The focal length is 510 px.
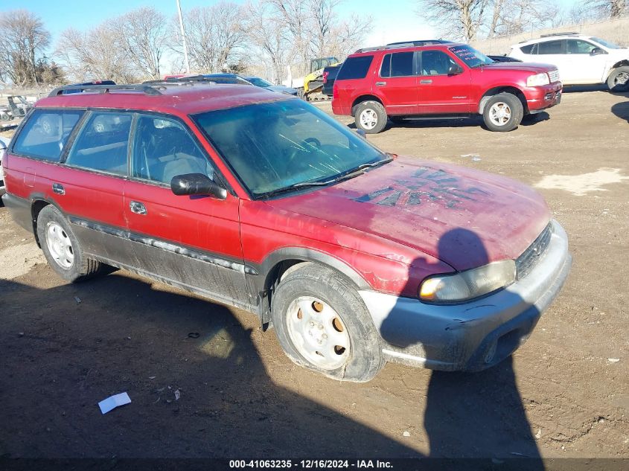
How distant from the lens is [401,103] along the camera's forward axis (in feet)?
39.5

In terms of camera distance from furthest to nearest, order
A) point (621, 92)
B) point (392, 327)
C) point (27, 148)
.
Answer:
point (621, 92), point (27, 148), point (392, 327)

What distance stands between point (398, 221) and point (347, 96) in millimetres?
10186

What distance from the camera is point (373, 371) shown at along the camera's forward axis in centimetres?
302

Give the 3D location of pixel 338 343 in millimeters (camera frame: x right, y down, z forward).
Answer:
(145, 656, 3104)

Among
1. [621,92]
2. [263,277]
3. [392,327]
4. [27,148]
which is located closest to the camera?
[392,327]

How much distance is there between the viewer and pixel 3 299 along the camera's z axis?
4.84 meters

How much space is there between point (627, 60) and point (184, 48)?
2034cm

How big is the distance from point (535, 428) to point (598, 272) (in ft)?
6.96

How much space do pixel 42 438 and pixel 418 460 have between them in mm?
2122

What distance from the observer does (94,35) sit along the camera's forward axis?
4691 centimetres

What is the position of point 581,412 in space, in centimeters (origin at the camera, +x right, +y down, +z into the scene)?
(147, 97, 281)

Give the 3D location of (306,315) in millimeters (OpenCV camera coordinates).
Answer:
(-51, 504, 3201)

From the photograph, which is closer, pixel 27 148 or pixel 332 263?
pixel 332 263

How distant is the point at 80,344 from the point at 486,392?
2969 millimetres

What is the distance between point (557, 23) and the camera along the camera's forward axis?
1841 inches

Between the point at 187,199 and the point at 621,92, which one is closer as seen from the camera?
the point at 187,199

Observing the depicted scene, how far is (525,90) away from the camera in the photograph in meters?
10.5

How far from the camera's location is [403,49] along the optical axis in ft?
38.8

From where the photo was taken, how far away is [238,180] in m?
3.41

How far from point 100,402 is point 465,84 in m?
10.1

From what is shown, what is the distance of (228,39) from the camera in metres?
47.5
